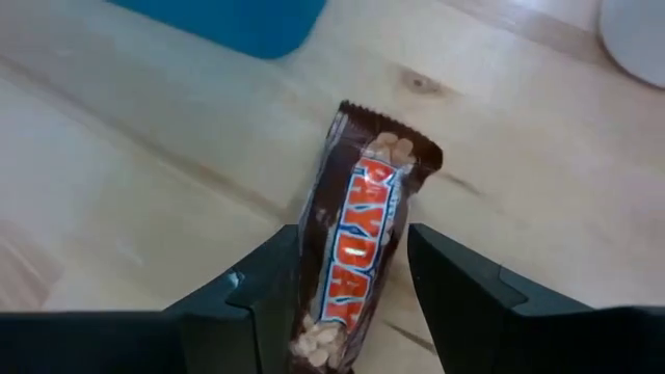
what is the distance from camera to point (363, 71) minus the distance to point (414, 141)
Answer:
2.7cm
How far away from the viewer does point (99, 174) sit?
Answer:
14.2cm
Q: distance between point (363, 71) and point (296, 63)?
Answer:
2.8cm
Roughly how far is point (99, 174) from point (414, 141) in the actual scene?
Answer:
12.9cm
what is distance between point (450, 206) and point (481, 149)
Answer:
2.5cm
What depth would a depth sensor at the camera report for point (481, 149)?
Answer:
12.5cm
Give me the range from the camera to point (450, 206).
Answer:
12.3cm
